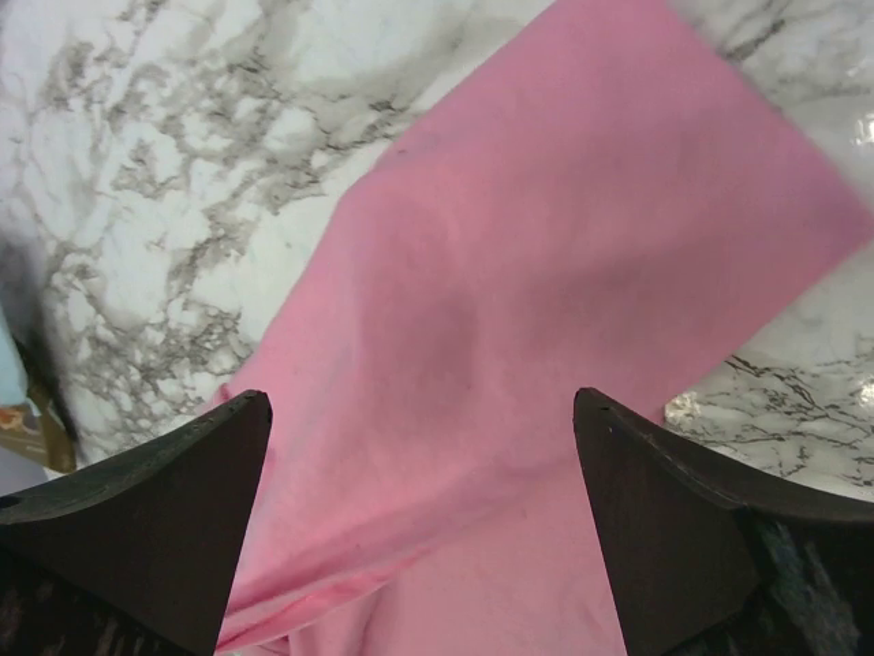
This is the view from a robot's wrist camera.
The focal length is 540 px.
The axial distance from the jaws to the clothing seen at 602,212 is 9cm.
In the photo, the clothing seen at 602,212 is found to the right of the gripper.
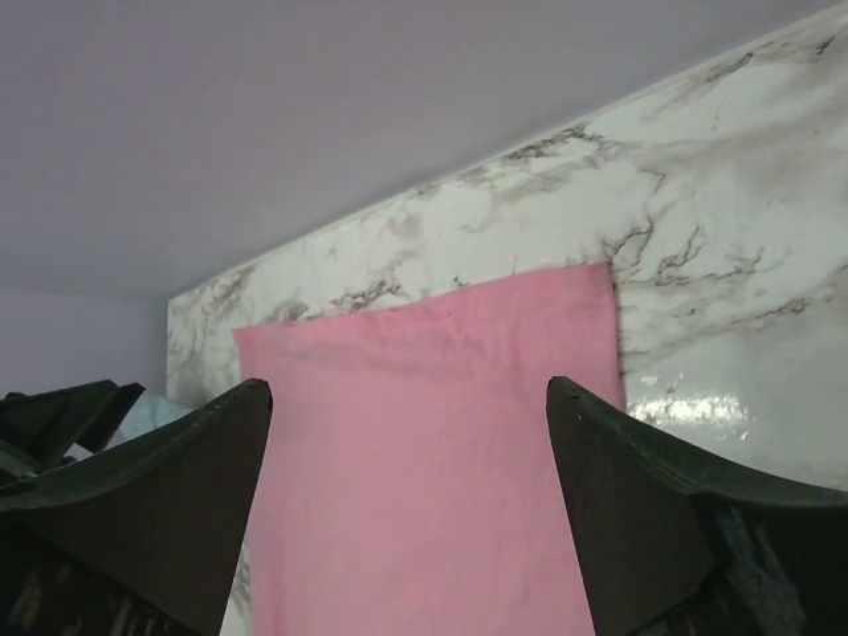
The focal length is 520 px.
The axial distance from the jaws to the pink T-shirt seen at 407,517 is 6cm.
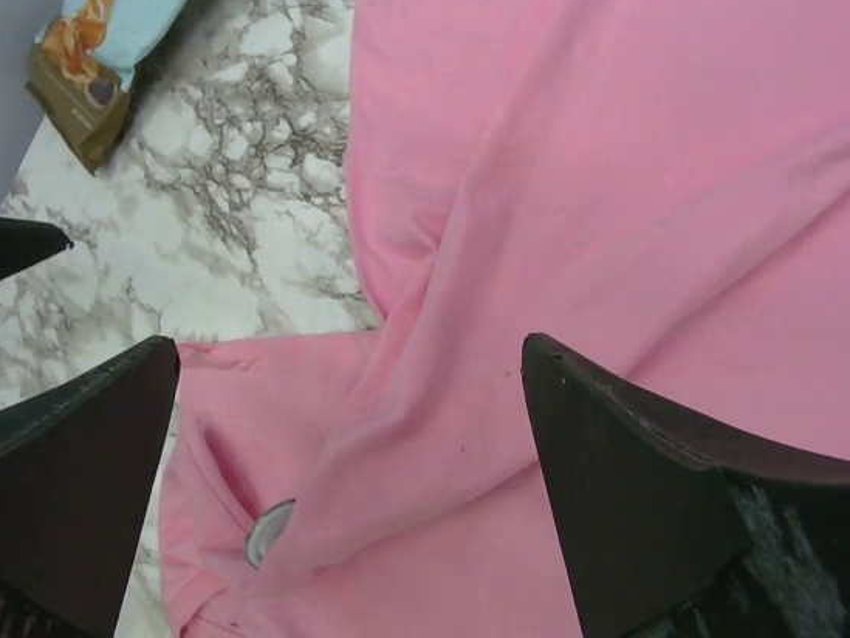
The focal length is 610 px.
The axial distance from the jaws to the clothing seen at 606,154 is 19cm.
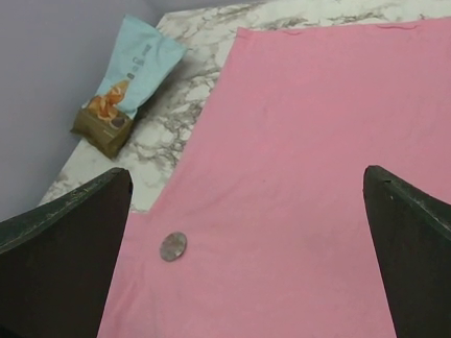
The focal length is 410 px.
The axial distance from the jaws to the pink T-shirt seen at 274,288 is 8cm.
